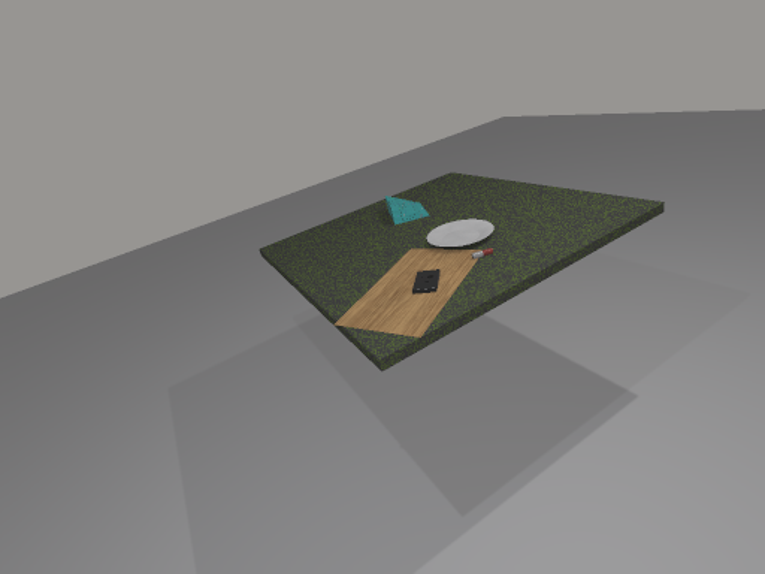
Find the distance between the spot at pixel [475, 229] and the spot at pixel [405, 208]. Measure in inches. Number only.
11.4

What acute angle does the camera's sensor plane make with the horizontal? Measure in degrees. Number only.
63

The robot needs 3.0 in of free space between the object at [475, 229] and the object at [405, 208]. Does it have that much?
yes

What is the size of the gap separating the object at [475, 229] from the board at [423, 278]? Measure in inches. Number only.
4.1

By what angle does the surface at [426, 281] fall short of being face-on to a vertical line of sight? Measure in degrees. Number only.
1

